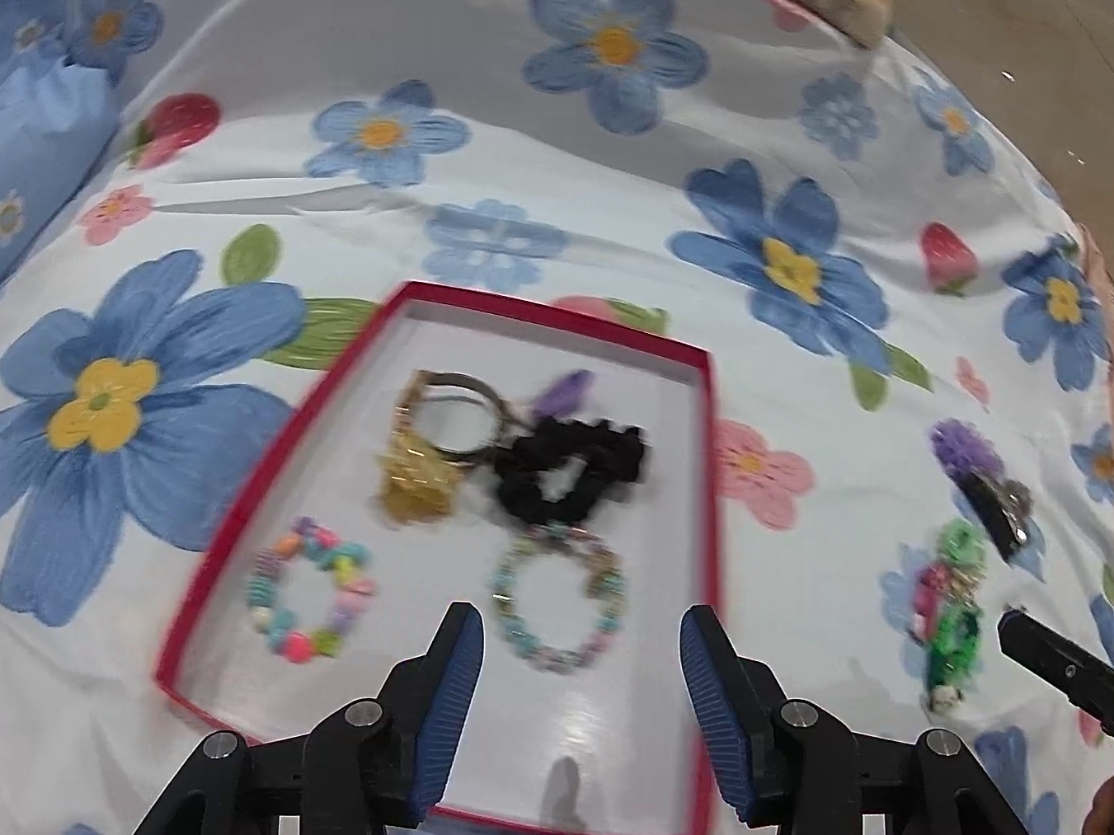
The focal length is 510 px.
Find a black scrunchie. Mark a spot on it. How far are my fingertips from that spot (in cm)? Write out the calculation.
Where the fingertips would meet: pixel (579, 620), depth ≈ 13.1 cm
Black scrunchie: pixel (611, 453), depth ≈ 24.9 cm
Forward = object depth − fingertip depth = 24.9 − 13.1 = 11.8 cm
Right of the fingertips ≈ 1.5 cm
Down from the fingertips ≈ -5.2 cm
Total distance = √(forward² + right² + down²) = √(11.8² + 1.5² + (-5.2)²) = 13.0 cm
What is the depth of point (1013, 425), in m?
0.515
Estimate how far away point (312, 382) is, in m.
0.256
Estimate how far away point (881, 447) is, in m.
0.354
